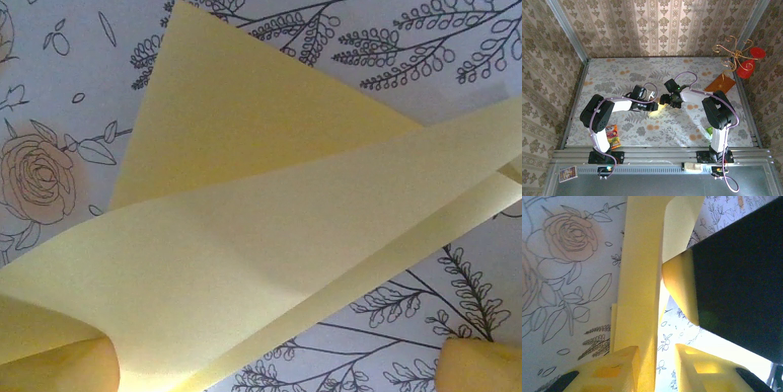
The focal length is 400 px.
**Question:** Not the pixel distance, the real one: how far is the folded yellow paper at [256, 238] from the point at [15, 336]? A rough figure will do.
**Answer:** About 7 cm, straight-line.

**Question:** Can you estimate how far the point at [47, 56] is from the point at [351, 294]? A rough figure will do.
**Answer:** Straight line: 10 cm.

**Question:** the camera and the folded yellow paper at [256, 238] more than 16 cm apart?
**Answer:** No.

**Question:** Can you tell how far the point at [47, 56] is from the camera? A rough figure will do.
**Answer:** 10 cm from the camera.

**Question:** In terms of depth, which comes first from the camera: the point at [494, 83] or the point at [15, 336]?
**Answer:** I'd say the point at [494, 83].

**Question:** What is the distance between the camera and the point at [190, 138]? A rough figure will do.
**Answer:** It's 9 cm away.

